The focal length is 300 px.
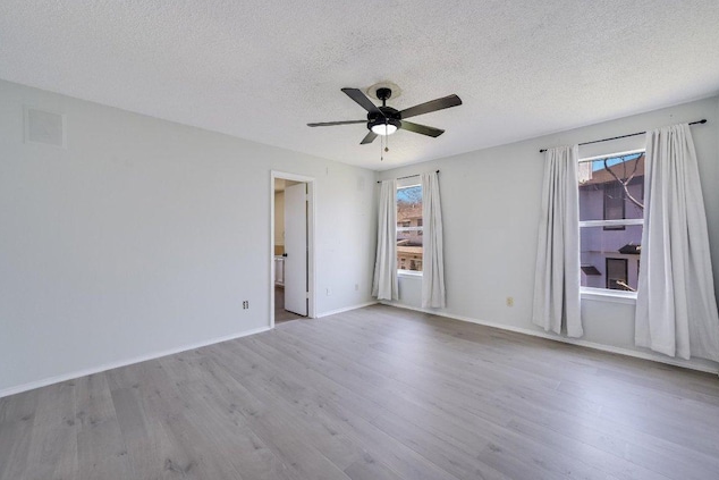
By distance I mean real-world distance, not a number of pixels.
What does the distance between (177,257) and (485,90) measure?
3.62 m

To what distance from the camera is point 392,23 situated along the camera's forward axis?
182 cm

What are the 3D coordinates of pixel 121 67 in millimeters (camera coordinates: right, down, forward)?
(-1843, -1335, 2305)

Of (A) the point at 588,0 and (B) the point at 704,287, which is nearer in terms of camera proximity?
(A) the point at 588,0

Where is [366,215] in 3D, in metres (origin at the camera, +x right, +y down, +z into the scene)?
(0.14, -0.47, 5.63)

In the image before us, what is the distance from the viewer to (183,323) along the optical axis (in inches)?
134

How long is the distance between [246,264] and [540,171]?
406cm

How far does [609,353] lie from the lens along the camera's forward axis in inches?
129

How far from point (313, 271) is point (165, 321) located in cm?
210

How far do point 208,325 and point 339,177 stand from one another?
3.01 m

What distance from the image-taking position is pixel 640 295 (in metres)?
3.09

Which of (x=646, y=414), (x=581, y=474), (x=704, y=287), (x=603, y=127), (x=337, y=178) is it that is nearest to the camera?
(x=581, y=474)

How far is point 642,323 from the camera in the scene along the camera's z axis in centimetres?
308

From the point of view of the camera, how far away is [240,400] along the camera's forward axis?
7.75 ft

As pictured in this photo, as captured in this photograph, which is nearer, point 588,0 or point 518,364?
point 588,0

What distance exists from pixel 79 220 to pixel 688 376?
19.2 feet

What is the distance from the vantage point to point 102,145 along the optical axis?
2.92 m

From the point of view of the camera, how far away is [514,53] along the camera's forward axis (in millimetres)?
2125

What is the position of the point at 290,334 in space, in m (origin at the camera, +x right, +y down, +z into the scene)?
(-0.92, 1.26, 3.96)

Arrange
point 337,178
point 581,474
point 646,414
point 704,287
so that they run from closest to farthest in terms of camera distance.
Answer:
point 581,474 → point 646,414 → point 704,287 → point 337,178

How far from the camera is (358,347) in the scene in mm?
3463

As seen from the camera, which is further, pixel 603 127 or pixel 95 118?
pixel 603 127

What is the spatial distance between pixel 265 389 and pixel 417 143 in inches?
135
